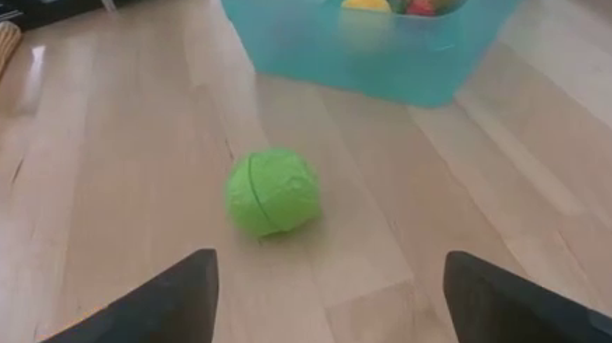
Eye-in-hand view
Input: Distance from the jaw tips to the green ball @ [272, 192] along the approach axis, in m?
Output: 0.127 metres
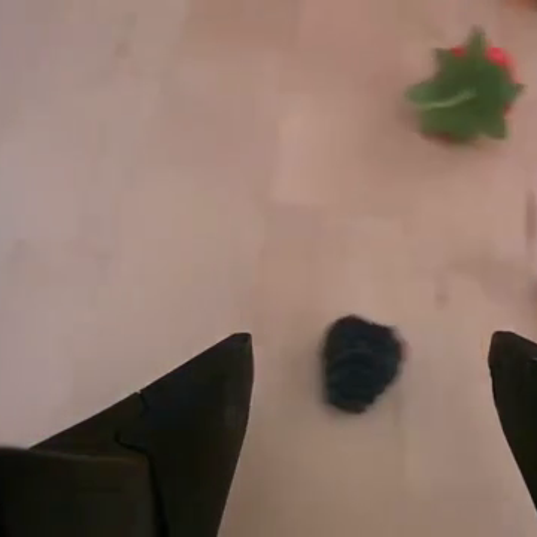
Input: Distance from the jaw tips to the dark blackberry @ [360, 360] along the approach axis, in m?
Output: 0.015 metres
